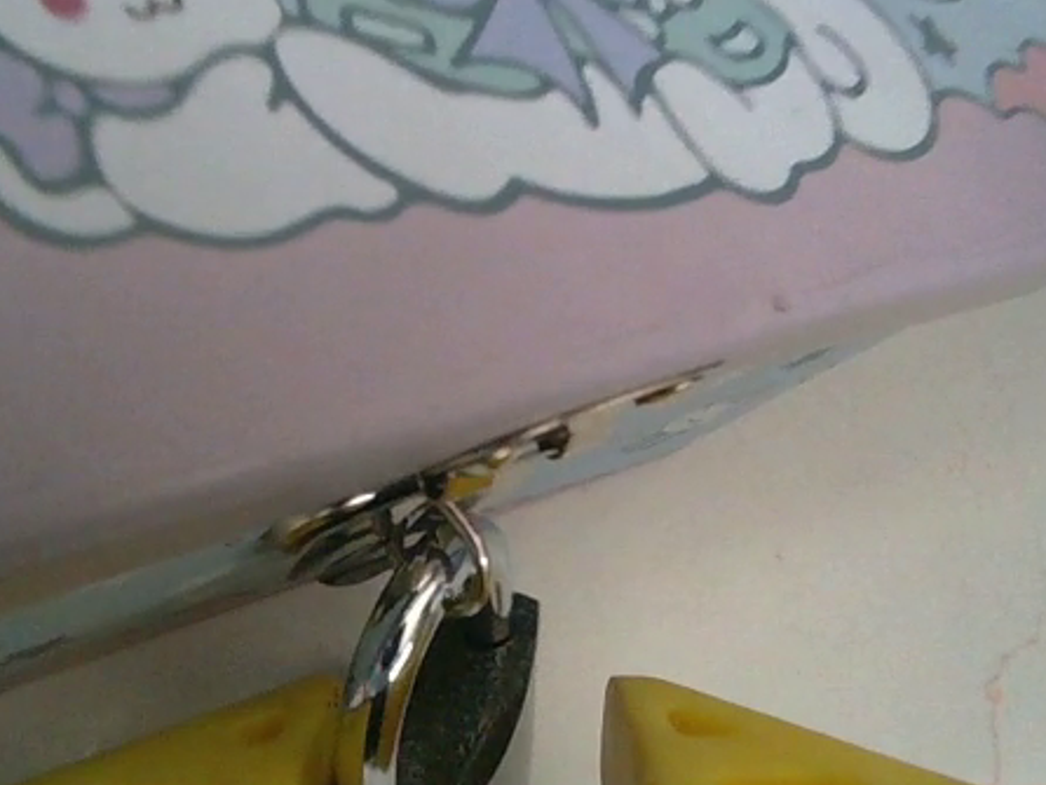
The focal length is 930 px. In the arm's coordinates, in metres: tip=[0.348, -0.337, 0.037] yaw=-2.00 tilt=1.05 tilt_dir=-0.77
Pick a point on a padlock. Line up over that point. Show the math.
Padlock: at (456, 748)
Spot straight below the gripper: (476, 725)
Gap right in the image ≈ -0.011 m
Gap up in the image ≈ -0.005 m
Image right, in the arm's axes = (cos(yaw), sin(yaw)) = (cos(-2.00), sin(-2.00)) = (-0.416, -0.909)
Image up, in the arm's axes = (-sin(yaw), cos(yaw)) = (0.909, -0.416)
Move = gap right × image right + gap up × image up = -0.011 × (-0.416, -0.909) + (-0.005) × (0.909, -0.416) = (0.000, 0.012) m
New position = tip + move = (0.348, -0.337) + (0.000, 0.012) = (0.348, -0.325) m
Distance to move = √(0.000² + 0.012²) = 0.012 m
Lined up to begin with (within 0.02 m)? 0.012 < 0.02, so yes
